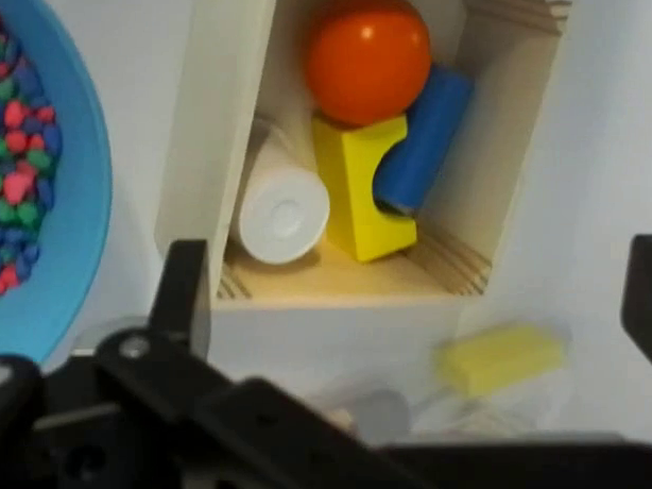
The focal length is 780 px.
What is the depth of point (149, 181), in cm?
32.0
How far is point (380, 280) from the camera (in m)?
0.319
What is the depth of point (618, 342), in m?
0.484
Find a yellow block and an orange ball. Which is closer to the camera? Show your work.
Yellow block: pixel (372, 233), depth ≈ 33.0 cm
Orange ball: pixel (367, 57), depth ≈ 29.0 cm
Compare the depths: 29.0 < 33.0
Answer: orange ball
